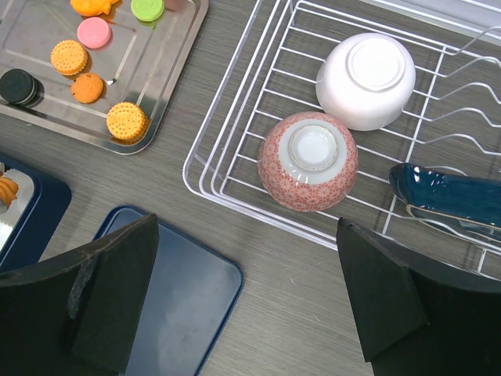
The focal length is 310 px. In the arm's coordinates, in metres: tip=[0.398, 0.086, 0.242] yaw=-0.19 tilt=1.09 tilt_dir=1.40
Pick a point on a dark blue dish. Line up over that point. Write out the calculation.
Dark blue dish: pixel (465, 203)
Where the gripper would land: (255, 243)
Gap right in the picture ≈ 0.171 m
Gap up in the picture ≈ 0.027 m
Picture right, in the arm's axes = (cos(yaw), sin(yaw)) = (cos(-0.19), sin(-0.19)) = (0.982, -0.189)
Picture up, in the arm's axes = (-sin(yaw), cos(yaw)) = (0.189, 0.982)
Move = gap right × picture right + gap up × picture up = 0.171 × (0.982, -0.189) + 0.027 × (0.189, 0.982) = (0.173, -0.006) m
Target = tip + move = (0.398, 0.086) + (0.173, -0.006) = (0.571, 0.080) m
Distance to move = √(0.173² + (-0.006)²) = 0.173 m
Lined up to begin with (within 0.02 m)? 0.173 ≥ 0.02, so no
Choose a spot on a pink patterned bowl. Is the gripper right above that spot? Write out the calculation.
Pink patterned bowl: pixel (308, 156)
Where the gripper would land: (255, 243)
Gap right in the picture ≈ 0.055 m
Gap up in the picture ≈ 0.082 m
Picture right, in the arm's axes = (cos(yaw), sin(yaw)) = (cos(-0.19), sin(-0.19)) = (0.982, -0.189)
Picture up, in the arm's axes = (-sin(yaw), cos(yaw)) = (0.189, 0.982)
Move = gap right × picture right + gap up × picture up = 0.055 × (0.982, -0.189) + 0.082 × (0.189, 0.982) = (0.070, 0.070) m
Target = tip + move = (0.398, 0.086) + (0.070, 0.070) = (0.468, 0.156) m
Distance to move = √(0.070² + 0.070²) = 0.099 m
Lined up (within 0.02 m)? 0.099 ≥ 0.02, so no
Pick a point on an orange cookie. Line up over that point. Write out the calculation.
Orange cookie: pixel (68, 56)
Where the gripper would land: (255, 243)
Gap right in the picture ≈ -0.249 m
Gap up in the picture ≈ 0.243 m
Picture right, in the arm's axes = (cos(yaw), sin(yaw)) = (cos(-0.19), sin(-0.19)) = (0.982, -0.189)
Picture up, in the arm's axes = (-sin(yaw), cos(yaw)) = (0.189, 0.982)
Move = gap right × picture right + gap up × picture up = -0.249 × (0.982, -0.189) + 0.243 × (0.189, 0.982) = (-0.199, 0.286) m
Target = tip + move = (0.398, 0.086) + (-0.199, 0.286) = (0.199, 0.372) m
Distance to move = √((-0.199)² + 0.286²) = 0.348 m
Lined up to begin with (within 0.02 m)? 0.348 ≥ 0.02, so no
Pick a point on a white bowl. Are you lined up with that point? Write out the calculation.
White bowl: pixel (365, 78)
Where the gripper would land: (255, 243)
Gap right in the picture ≈ 0.116 m
Gap up in the picture ≈ 0.165 m
Picture right, in the arm's axes = (cos(yaw), sin(yaw)) = (cos(-0.19), sin(-0.19)) = (0.982, -0.189)
Picture up, in the arm's axes = (-sin(yaw), cos(yaw)) = (0.189, 0.982)
Move = gap right × picture right + gap up × picture up = 0.116 × (0.982, -0.189) + 0.165 × (0.189, 0.982) = (0.145, 0.140) m
Target = tip + move = (0.398, 0.086) + (0.145, 0.140) = (0.543, 0.226) m
Distance to move = √(0.145² + 0.140²) = 0.202 m
Lined up (within 0.02 m)? 0.202 ≥ 0.02, so no
